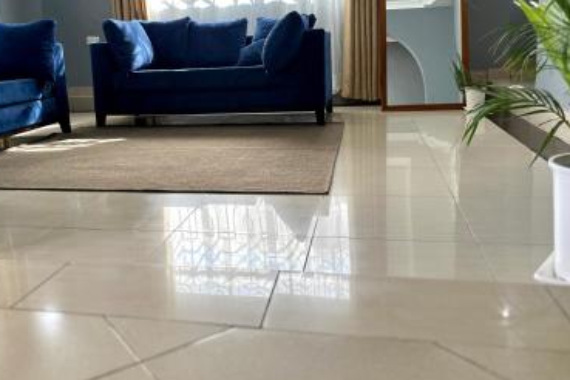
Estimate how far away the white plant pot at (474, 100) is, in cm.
375.4
